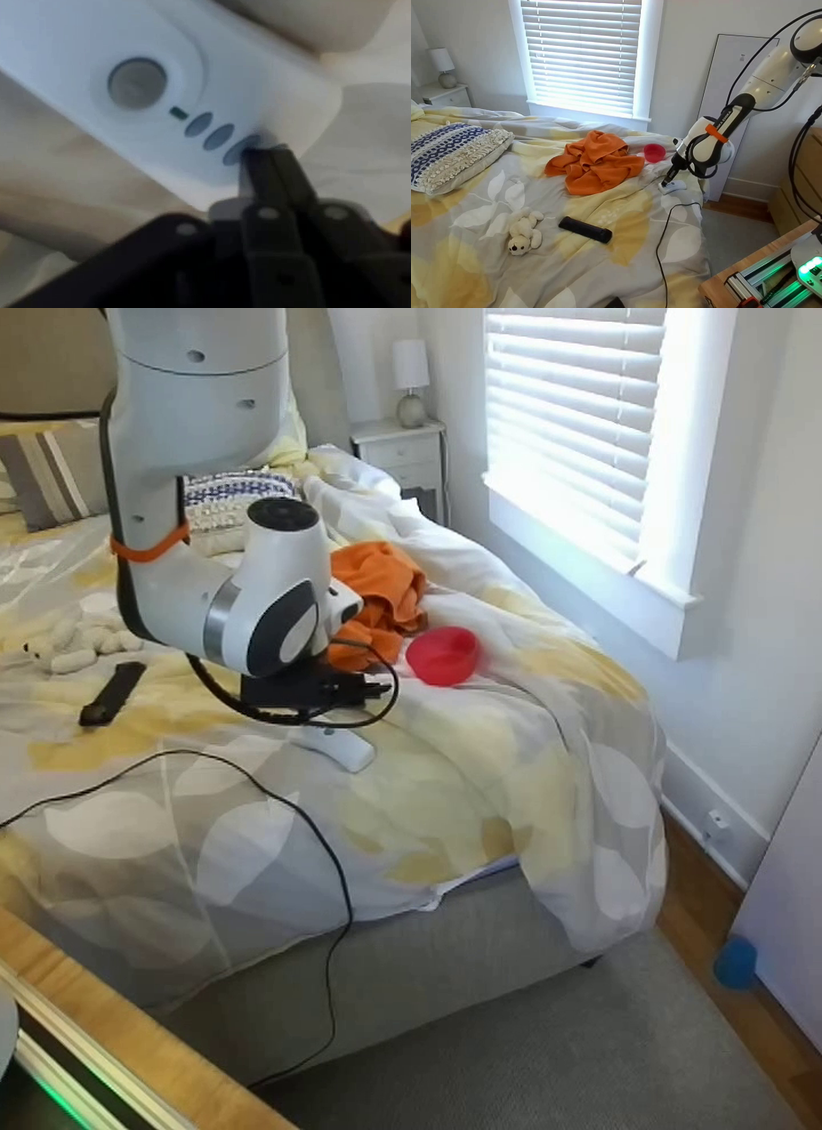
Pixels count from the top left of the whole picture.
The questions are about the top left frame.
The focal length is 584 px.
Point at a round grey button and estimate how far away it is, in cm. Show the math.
Pixel: (136, 84)
Edges: (107, 84), (166, 84)
Size in the image = 166 − 107 = 59 px
Real size ≈ 1.5 cm
Distance = focal length × real size ÷ size in the image = 584 × 1.5 ÷ 59 = 14.8 cm
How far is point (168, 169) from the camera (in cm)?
17.1
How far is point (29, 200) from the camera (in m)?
0.192
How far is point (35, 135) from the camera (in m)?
0.174
